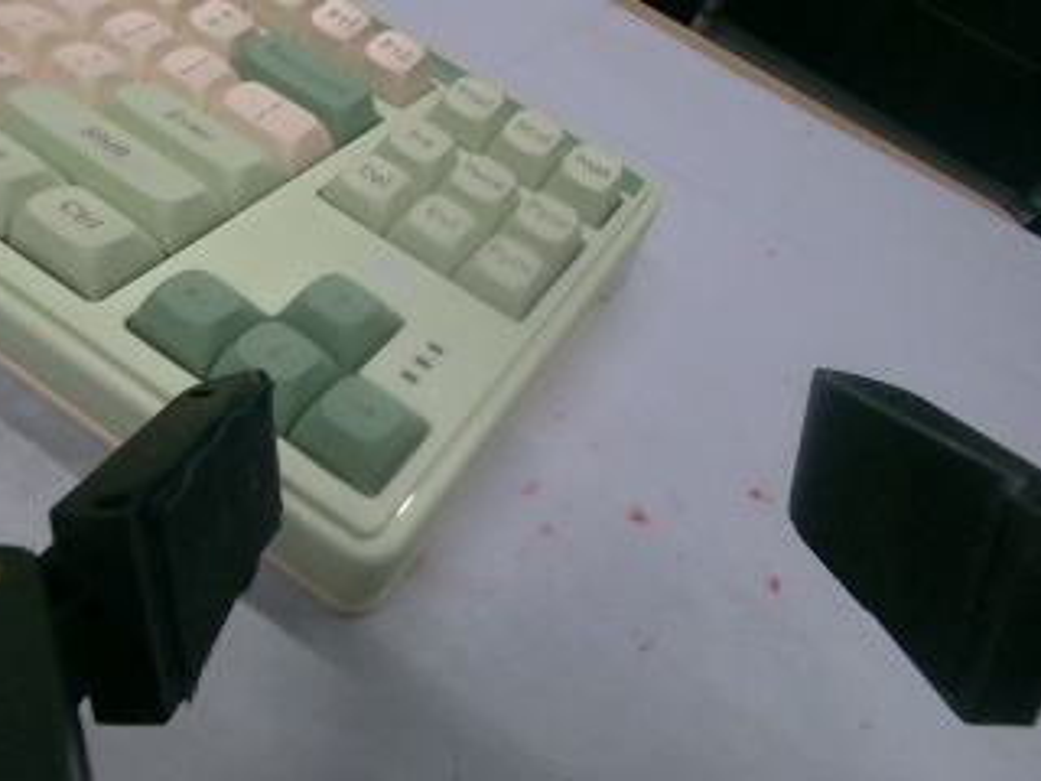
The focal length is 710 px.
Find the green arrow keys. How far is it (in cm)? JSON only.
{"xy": [281, 349], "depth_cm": 13.0}
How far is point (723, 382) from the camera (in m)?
0.216
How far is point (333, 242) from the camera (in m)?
0.159
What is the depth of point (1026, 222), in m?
1.376
